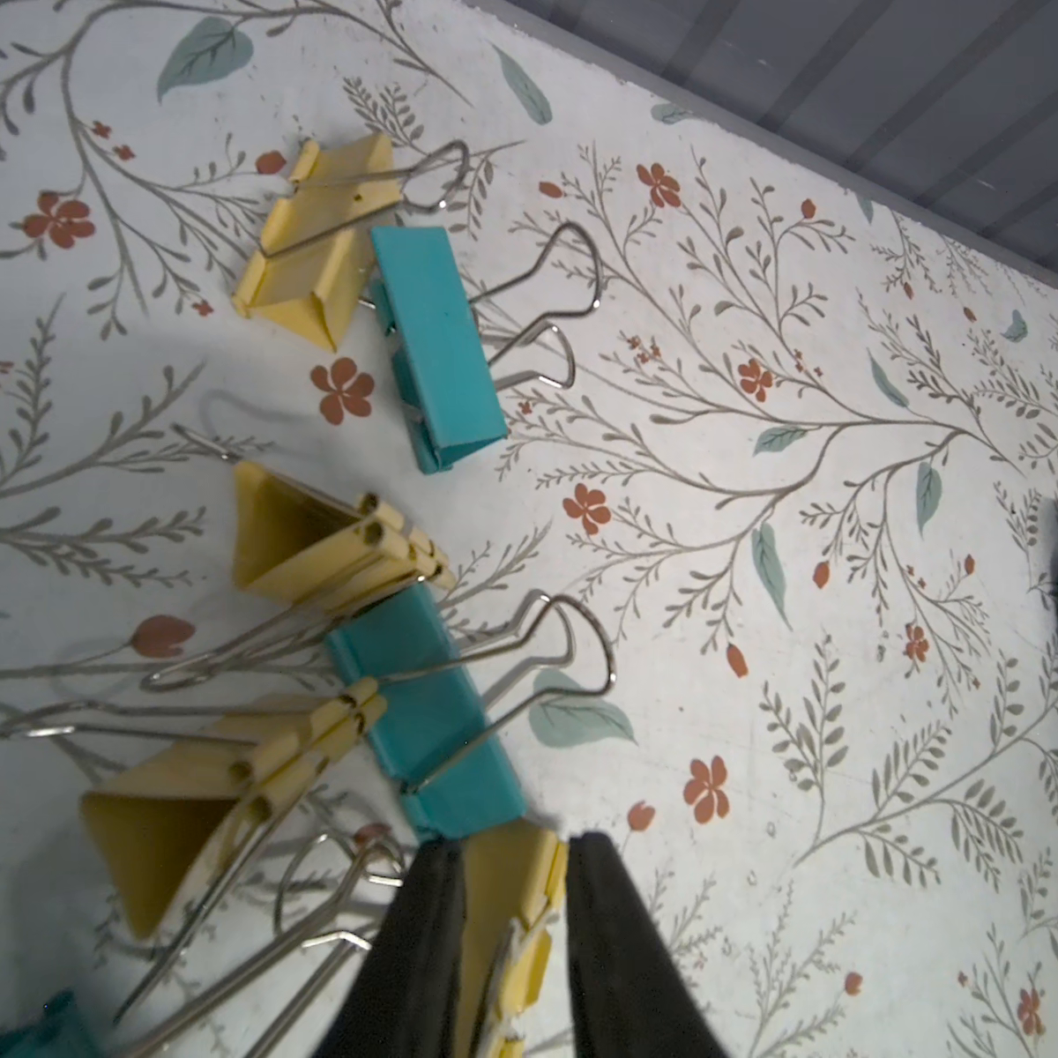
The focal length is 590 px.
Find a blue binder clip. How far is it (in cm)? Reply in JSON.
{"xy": [422, 302], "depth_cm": 13.6}
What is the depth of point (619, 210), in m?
0.206
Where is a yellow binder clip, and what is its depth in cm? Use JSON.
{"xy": [310, 262], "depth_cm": 13.7}
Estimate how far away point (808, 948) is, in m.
0.167
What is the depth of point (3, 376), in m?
0.123
